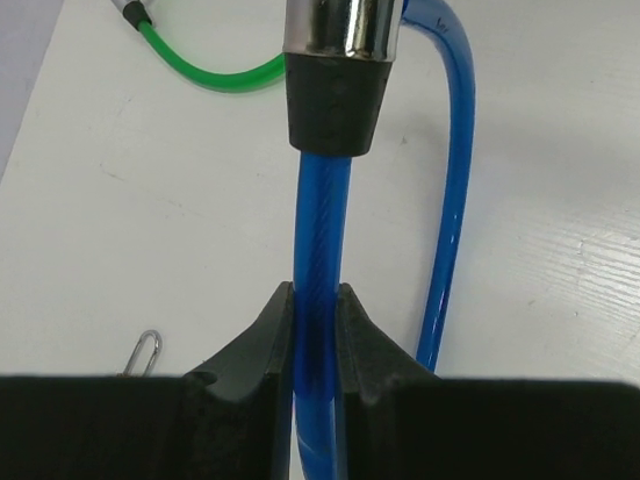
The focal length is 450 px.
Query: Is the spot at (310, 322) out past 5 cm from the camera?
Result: yes
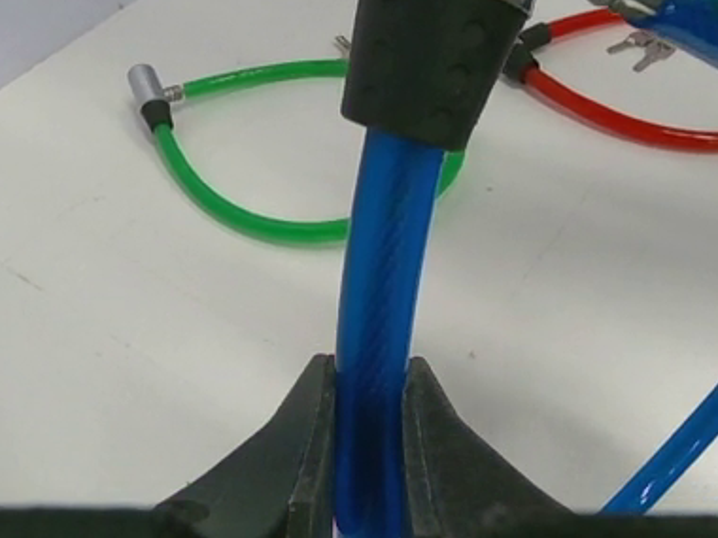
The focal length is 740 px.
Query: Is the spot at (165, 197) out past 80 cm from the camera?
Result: no
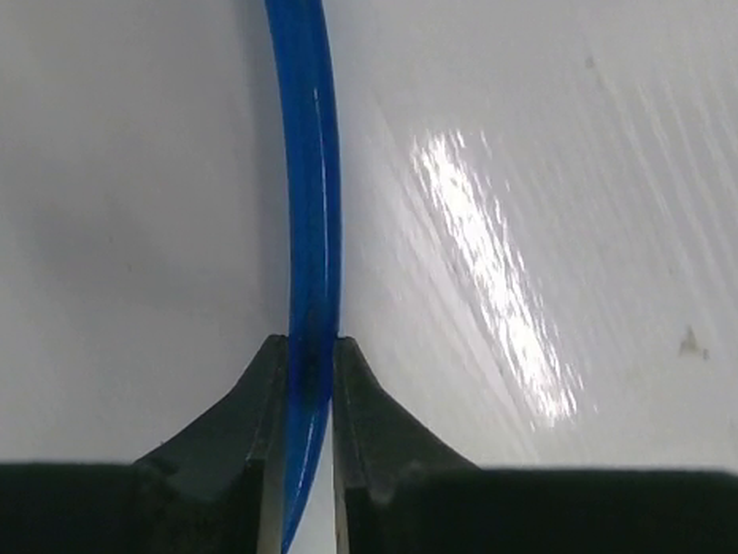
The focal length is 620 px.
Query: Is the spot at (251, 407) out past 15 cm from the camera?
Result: no
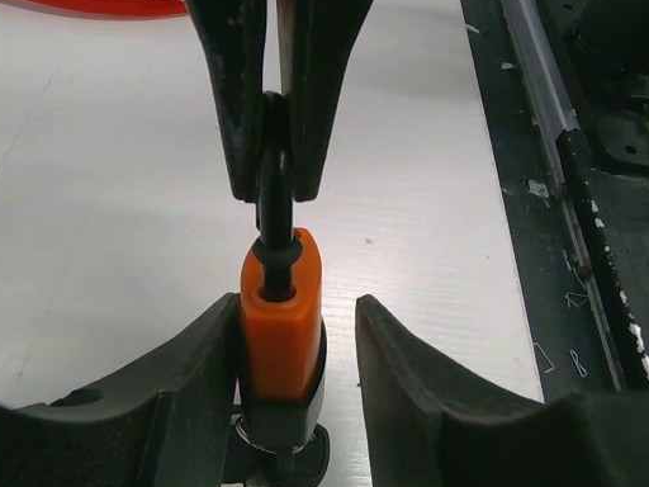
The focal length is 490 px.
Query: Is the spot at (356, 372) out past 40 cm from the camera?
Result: no
